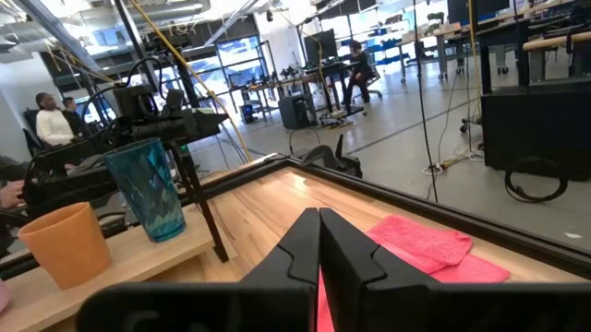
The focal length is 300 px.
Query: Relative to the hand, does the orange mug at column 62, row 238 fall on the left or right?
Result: Left.
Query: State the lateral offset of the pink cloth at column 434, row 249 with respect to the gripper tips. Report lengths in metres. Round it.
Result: Right by 0.17 metres.
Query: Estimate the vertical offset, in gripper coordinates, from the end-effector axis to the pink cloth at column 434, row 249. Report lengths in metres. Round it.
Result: Down by 0.17 metres.
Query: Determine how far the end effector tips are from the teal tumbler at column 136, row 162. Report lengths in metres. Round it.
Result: About 0.41 metres.
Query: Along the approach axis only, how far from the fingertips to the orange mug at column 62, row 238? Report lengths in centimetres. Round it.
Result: About 24 centimetres.
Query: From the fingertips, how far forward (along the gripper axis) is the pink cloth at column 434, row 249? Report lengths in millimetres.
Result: About 216 millimetres.
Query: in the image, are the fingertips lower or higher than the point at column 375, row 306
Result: Higher.
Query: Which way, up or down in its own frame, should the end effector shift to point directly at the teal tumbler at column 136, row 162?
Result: Down.
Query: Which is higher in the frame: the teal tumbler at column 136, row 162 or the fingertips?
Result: The teal tumbler at column 136, row 162.
